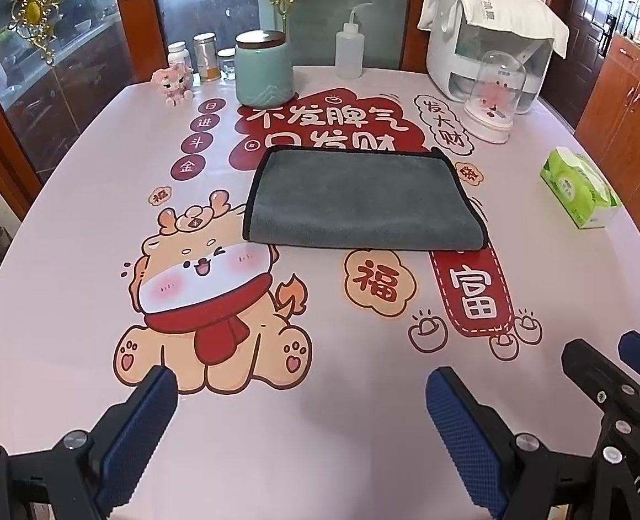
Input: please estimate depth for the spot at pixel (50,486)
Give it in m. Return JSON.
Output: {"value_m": 0.046}
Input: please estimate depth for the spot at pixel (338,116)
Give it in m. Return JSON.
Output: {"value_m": 0.578}
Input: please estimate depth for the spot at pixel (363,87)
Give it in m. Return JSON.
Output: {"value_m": 0.662}
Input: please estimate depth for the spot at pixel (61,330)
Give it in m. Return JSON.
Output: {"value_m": 0.315}
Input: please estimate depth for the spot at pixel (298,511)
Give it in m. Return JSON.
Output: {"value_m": 0.230}
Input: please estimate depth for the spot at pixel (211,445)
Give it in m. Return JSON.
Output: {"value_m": 0.261}
